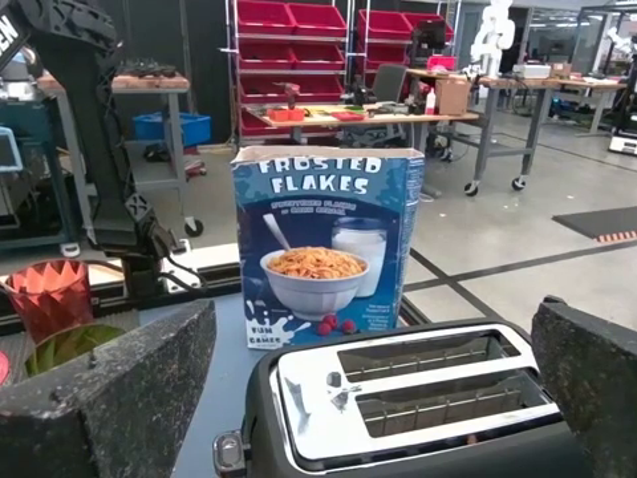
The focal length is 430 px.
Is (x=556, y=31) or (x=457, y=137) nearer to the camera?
(x=457, y=137)

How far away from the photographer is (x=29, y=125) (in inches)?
91.08

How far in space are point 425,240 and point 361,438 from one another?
8.560ft

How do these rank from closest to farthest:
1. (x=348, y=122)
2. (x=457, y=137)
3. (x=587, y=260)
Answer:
(x=587, y=260), (x=348, y=122), (x=457, y=137)

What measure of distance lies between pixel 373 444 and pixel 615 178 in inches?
193.33

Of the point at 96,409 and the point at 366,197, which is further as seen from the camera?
the point at 366,197

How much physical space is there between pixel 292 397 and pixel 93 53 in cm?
44.0

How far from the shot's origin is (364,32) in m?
4.18

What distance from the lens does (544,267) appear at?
8.080 feet

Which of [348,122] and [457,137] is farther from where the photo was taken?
[457,137]

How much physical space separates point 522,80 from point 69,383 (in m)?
3.91

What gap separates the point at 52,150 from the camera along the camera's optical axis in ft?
7.82

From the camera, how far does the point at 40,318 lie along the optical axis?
1.674 ft

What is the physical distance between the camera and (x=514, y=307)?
6.841ft

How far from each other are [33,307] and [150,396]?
1.733 feet

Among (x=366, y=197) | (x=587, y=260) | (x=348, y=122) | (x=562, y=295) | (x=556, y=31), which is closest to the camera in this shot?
(x=366, y=197)

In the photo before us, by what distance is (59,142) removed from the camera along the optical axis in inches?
95.99

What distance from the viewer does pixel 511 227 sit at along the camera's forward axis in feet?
9.77

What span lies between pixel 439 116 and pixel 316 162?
312.8cm

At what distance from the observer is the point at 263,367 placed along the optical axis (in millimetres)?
299

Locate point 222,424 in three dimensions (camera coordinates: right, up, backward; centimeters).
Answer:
(-10.6, -20.5, -47.3)

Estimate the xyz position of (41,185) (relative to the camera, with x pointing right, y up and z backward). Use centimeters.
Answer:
(-165.8, 32.1, -258.4)

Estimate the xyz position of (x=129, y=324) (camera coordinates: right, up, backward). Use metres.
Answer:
(-0.272, -0.124, -0.619)
